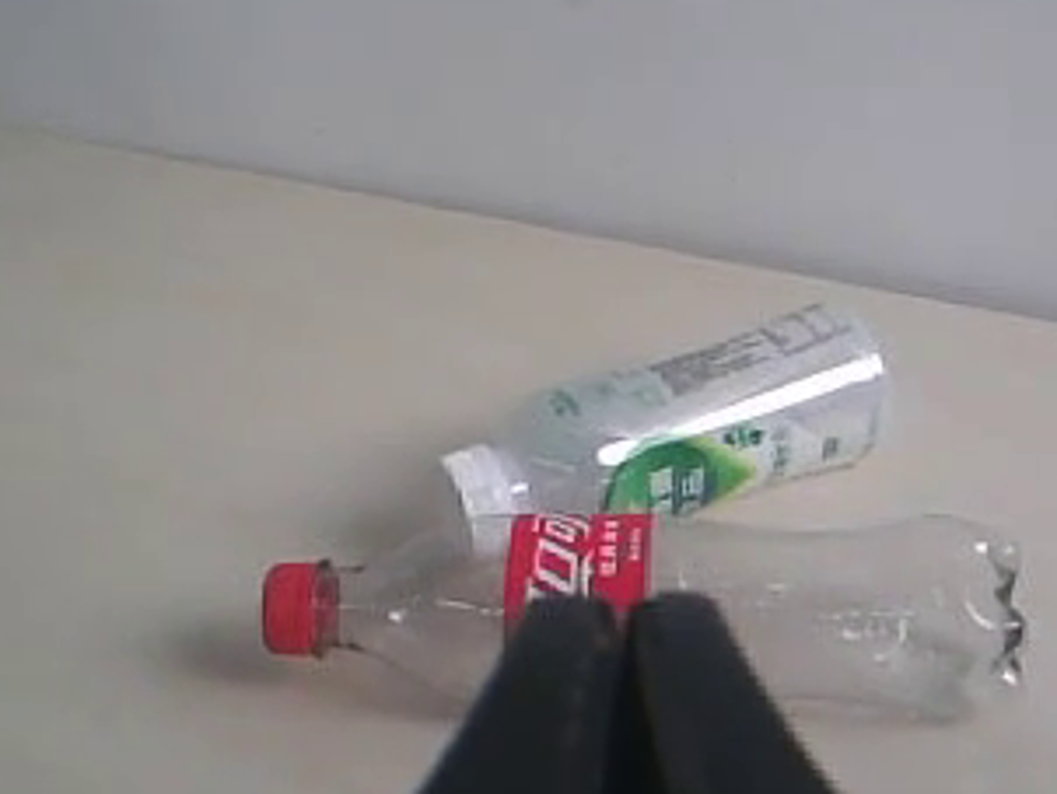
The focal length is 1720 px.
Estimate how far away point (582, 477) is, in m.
0.609
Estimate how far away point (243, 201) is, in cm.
95.3
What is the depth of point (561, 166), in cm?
88.9
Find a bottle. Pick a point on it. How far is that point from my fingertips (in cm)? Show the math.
Where the fingertips would meet: at (632, 728), depth ≈ 12.0 cm
Bottle: at (782, 400), depth ≈ 64.1 cm
Forward = object depth - fingertip depth = 64.1 - 12.0 = 52.1 cm
Right of the fingertips ≈ 6.3 cm
Down from the fingertips ≈ 2.4 cm
Total distance = √(forward² + right² + down²) = √(52.1² + 6.3² + 2.4²) = 52.5 cm
